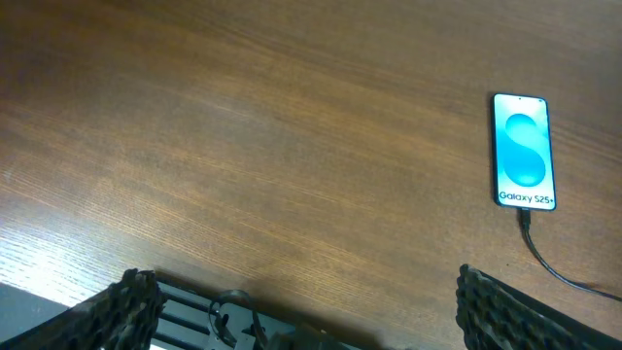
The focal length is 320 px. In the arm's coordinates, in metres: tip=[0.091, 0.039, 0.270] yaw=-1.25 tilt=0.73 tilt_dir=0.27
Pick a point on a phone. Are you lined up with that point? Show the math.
Phone: pixel (521, 130)
Spot straight below the gripper: (297, 268)
Gap right in the image ≈ 0.295 m
Gap up in the image ≈ 0.180 m
Image right, in the arm's axes = (cos(yaw), sin(yaw)) = (cos(-1.25), sin(-1.25)) = (0.315, -0.949)
Image up, in the arm's axes = (-sin(yaw), cos(yaw)) = (0.949, 0.315)
Move = gap right · image right + gap up · image up = 0.295 · (0.315, -0.949) + 0.180 · (0.949, 0.315) = (0.264, -0.223) m
New position = tip + move = (0.091, 0.039) + (0.264, -0.223) = (0.355, -0.184) m
Distance to move = √(0.264² + (-0.223)²) = 0.346 m
Lined up (within 0.02 m)? 0.346 ≥ 0.02, so no
